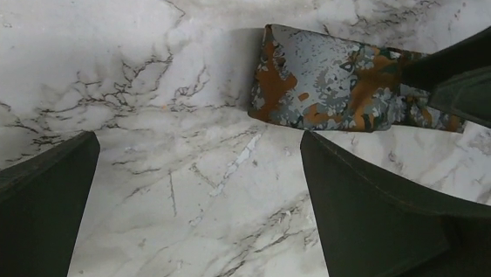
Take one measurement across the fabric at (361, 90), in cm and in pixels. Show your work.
True size ≈ 5.6 cm
Opposite edges: (353, 130), (370, 46)
Size in pixels = √((370 − 353)² + (130 − 46)²) = 86 px
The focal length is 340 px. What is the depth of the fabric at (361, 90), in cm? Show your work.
Depth = focal length × true size ÷ size in pixels = 340 × 5.6 ÷ 86 = 22.1 cm
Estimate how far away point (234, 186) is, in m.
0.241
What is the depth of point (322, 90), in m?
0.211
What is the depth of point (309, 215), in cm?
28.3
